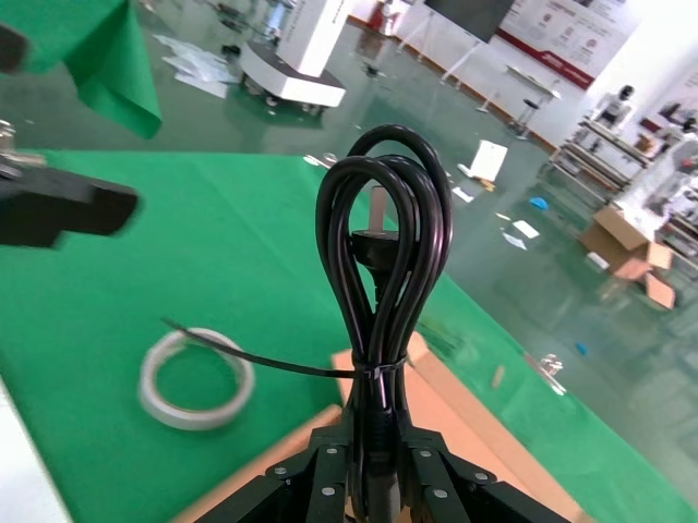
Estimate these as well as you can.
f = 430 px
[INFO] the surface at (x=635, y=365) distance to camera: 9 feet
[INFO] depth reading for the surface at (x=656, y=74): 20 feet
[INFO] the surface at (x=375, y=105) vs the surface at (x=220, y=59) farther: the surface at (x=375, y=105)
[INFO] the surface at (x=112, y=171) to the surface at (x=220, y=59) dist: 10 feet
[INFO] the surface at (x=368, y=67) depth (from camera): 18 feet
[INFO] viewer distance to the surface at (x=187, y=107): 8 feet
